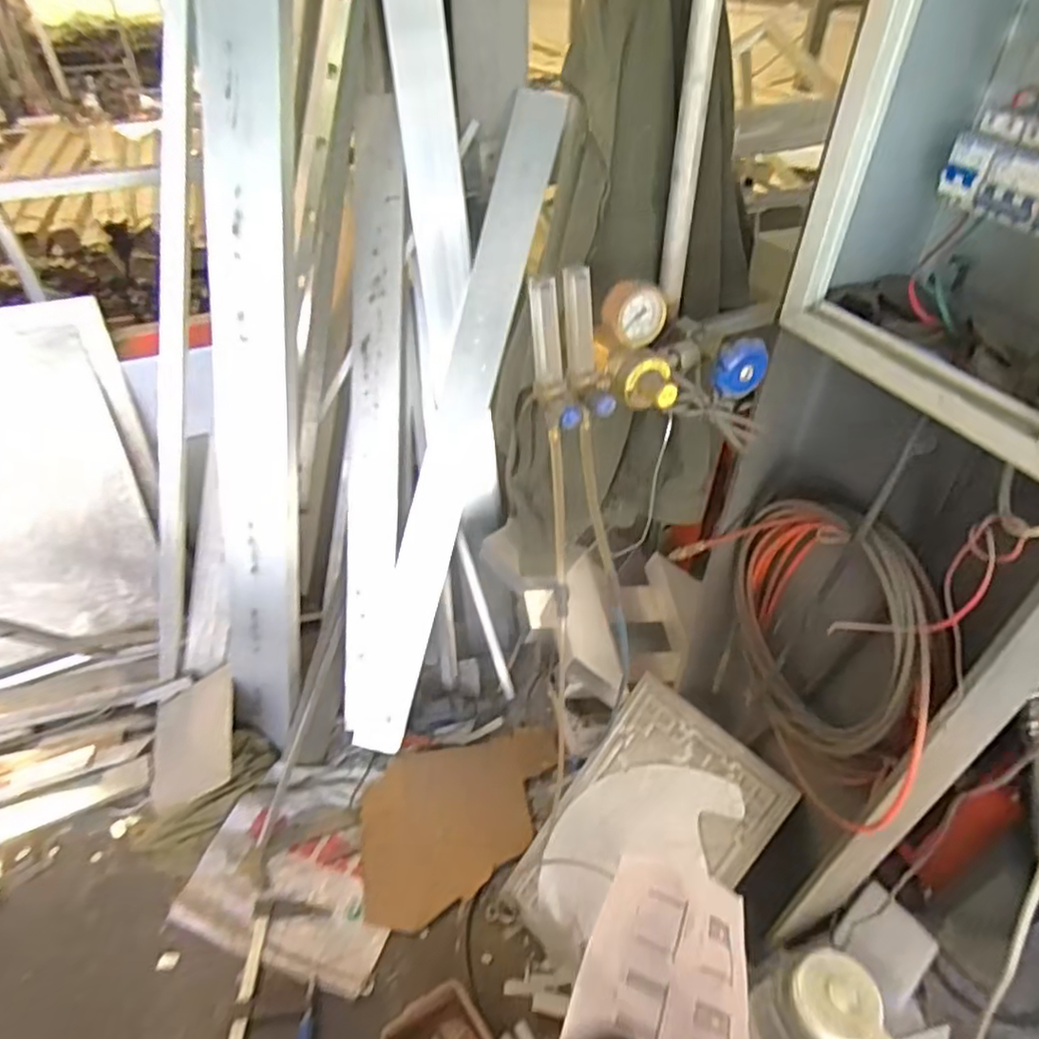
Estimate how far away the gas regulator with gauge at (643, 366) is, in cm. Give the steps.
Opposite edges: (531, 340), (768, 367)
Actual size: about 22.7 cm
Size in pixels = sqrt((768 - 531)^2 + (367 - 340)^2) = 239 px
Focal length: about 660 px
Distance from the camera = focal length * actual size / size in pixels = 660 * 22.7 / 239 = 62.7 cm
